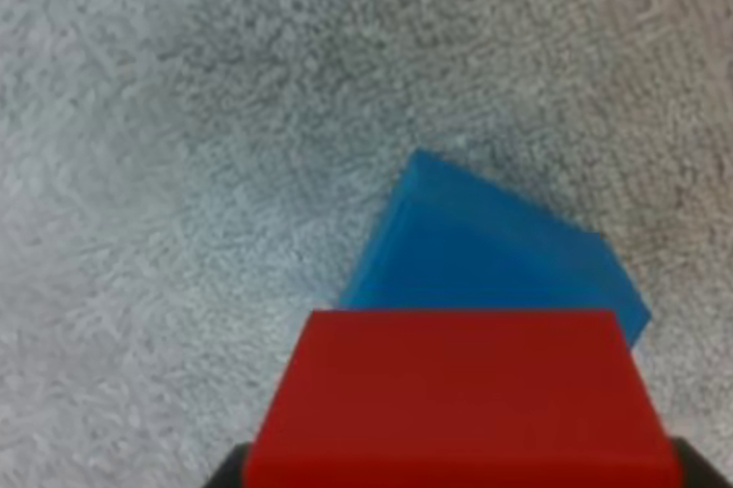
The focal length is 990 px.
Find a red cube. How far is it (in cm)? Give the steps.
Pixel: (476, 454)
Endpoints: (251, 453), (673, 453)
Apparent size = 673 − 251 = 422 px
Actual size ≈ 3.7 cm
Distance = focal length × actual size ÷ apparent size = 990 × 3.7 ÷ 422 = 8.7 cm
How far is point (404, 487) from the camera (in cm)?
8.7
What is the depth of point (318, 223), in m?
0.19
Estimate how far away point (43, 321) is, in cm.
19.6
